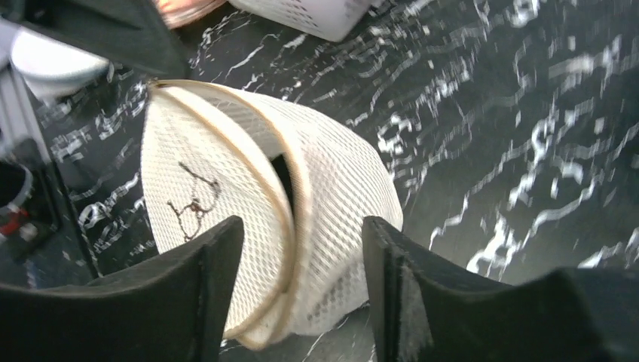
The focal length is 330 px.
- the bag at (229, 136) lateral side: left
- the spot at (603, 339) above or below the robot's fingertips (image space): below
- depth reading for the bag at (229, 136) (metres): 0.167
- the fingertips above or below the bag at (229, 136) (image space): below
